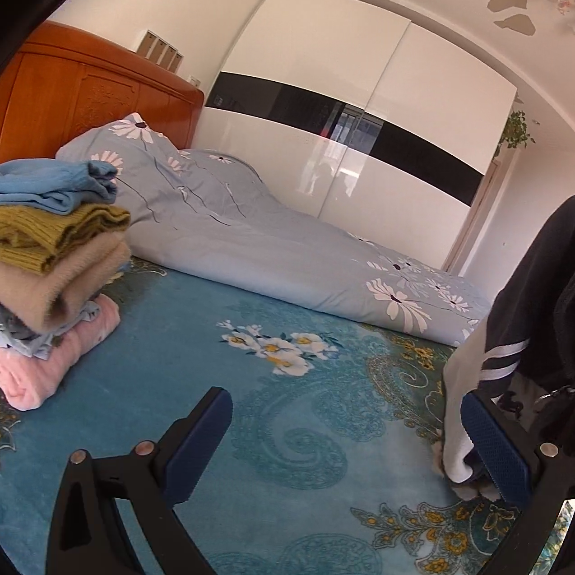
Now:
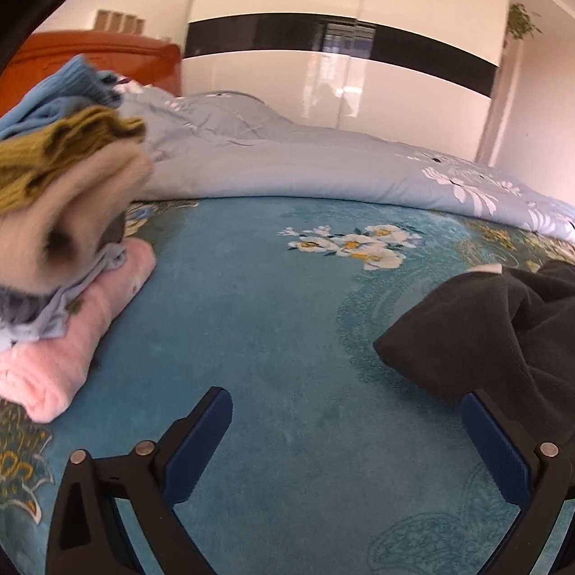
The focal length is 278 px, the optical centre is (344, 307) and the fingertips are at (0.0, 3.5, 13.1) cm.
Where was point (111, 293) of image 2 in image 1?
[83, 339]
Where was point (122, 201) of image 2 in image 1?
[101, 282]
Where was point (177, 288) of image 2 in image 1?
[129, 349]
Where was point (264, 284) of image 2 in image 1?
[192, 366]
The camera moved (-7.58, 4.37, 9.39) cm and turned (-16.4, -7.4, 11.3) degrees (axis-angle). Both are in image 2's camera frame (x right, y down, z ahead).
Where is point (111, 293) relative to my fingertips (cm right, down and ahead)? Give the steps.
Match in image 1: (83, 339)
Lens distortion: too large to triangulate
Estimated depth ~ 20.2 cm
Right of the camera ~ -23.0 cm
Down from the camera ~ -1.4 cm
From the fingertips = (right, down, depth) - fingertips = (-23.0, -1.4, 20.2) - (0.0, 3.5, 13.1) = (-23.0, -4.9, 7.1) cm
Would closing now pinch that exact spot? no
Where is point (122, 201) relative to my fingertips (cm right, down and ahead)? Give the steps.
Match in image 1: (101, 282)
Lens distortion: too large to triangulate
Estimated depth ~ 16.7 cm
Right of the camera ~ -18.9 cm
Down from the camera ~ -9.1 cm
From the fingertips = (right, down, depth) - fingertips = (-18.9, -9.1, 16.7) - (0.0, 3.5, 13.1) = (-18.9, -12.6, 3.6) cm
Would closing now pinch that exact spot? no
